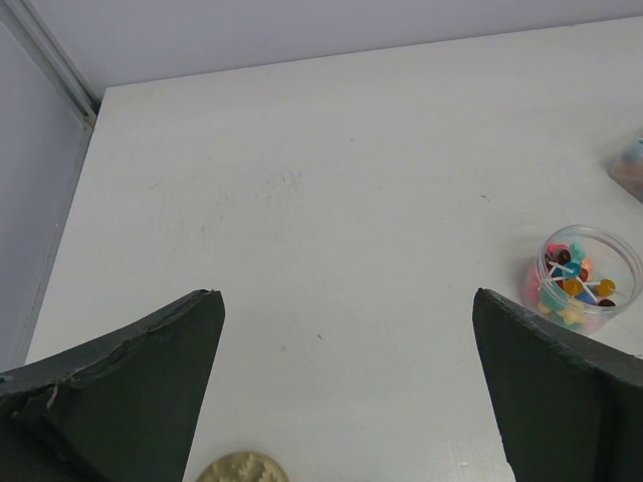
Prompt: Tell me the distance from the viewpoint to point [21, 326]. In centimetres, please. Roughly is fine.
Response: 51 cm

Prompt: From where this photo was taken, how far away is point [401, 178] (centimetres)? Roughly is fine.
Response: 50 cm

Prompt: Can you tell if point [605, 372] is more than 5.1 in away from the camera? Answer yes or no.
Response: no

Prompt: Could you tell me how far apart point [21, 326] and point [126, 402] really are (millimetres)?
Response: 517 mm

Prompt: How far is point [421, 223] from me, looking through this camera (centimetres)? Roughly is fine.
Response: 47 cm

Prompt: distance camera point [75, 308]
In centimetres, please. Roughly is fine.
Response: 47 cm

